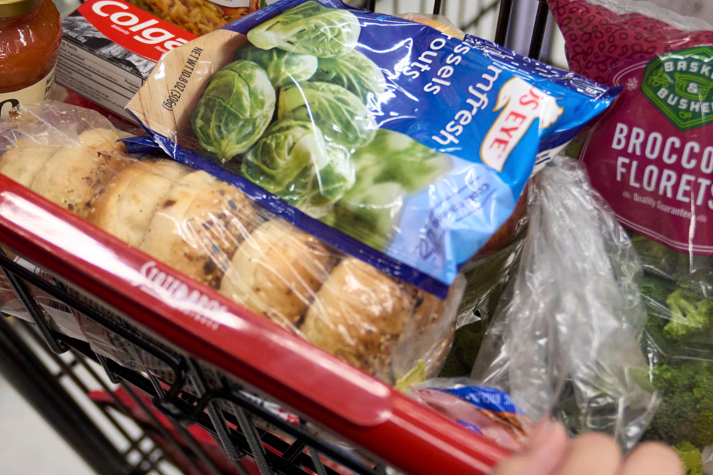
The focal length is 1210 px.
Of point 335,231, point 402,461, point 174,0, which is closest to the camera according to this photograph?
point 402,461

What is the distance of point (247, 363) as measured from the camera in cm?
66

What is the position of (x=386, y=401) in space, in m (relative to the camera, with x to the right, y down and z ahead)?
(0.02, 0.09, 0.65)

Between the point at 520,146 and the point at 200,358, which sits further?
the point at 520,146

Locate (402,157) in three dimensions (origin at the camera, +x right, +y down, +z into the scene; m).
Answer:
(0.03, -0.05, 0.80)

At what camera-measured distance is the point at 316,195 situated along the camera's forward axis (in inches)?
31.4

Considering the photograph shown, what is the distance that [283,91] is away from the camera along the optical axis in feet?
2.71

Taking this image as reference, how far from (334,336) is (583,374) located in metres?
0.17

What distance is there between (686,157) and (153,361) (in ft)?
1.27

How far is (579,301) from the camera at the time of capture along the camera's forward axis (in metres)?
0.82

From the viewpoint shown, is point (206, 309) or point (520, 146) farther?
point (520, 146)

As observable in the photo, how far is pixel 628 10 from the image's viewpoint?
3.00 ft

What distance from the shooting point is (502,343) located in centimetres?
86

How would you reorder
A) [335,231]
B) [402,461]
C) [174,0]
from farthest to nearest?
[174,0] → [335,231] → [402,461]

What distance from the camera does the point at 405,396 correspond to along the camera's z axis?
2.27 ft

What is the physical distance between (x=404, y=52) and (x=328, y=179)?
0.41ft

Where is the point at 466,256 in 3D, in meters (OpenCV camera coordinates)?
(0.07, 0.01, 0.76)

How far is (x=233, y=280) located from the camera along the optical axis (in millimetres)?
757

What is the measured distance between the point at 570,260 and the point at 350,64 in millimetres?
200

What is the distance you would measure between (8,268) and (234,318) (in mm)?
193

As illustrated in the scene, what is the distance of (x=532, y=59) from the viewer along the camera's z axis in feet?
3.01

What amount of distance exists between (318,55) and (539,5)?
26 cm

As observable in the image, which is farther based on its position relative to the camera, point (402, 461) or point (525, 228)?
point (525, 228)
